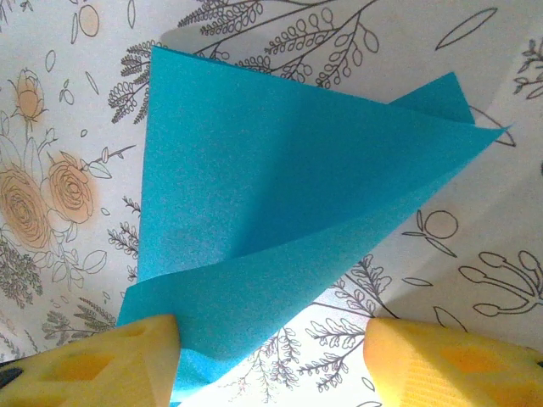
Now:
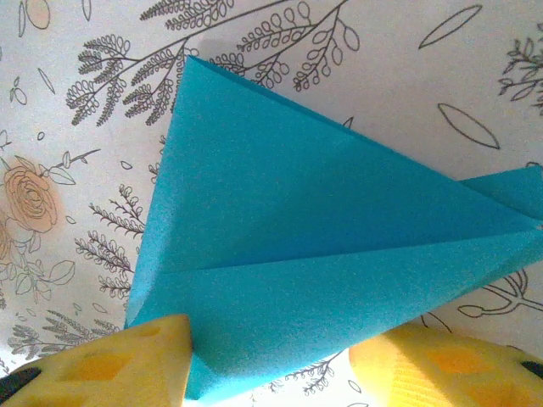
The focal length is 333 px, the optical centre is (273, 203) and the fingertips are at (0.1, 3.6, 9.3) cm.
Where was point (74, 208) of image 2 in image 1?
[109, 200]
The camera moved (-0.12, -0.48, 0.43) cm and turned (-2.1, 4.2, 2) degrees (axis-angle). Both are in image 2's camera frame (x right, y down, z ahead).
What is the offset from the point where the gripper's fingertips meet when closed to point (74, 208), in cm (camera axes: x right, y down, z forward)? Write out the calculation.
Match in image 1: (109, 200)
Lens distortion: small
Corrected for the turn = (109, 200) rotated by (2.1, -4.2, -2) degrees = (77, 194)
Shift in y = 194 - 208 = -14 px
Pixels from centre = 194 - 203 = -9 px
Depth = (focal length * move down - pixels from centre * move ahead) / shift = (333 * (-0.48) - (-9) * 0.43) / (-14) = (-159.84 - (-3.87)) / (-14) = -155.97 / (-14) = 11.1 cm
Right of the camera = (x - centre x) * depth / focal length = (74 - 273) * 11.1 / 333 = -6.6 cm
Down from the camera = (y - centre y) * depth / focal length = (208 - 203) * 11.1 / 333 = 0.2 cm
Offset = (right, down, depth) - fingertips = (-6.6, 0.2, 11.1) - (0.1, 3.6, 9.3) = (-6.7, -3.4, 1.8) cm
Between the fingers? no
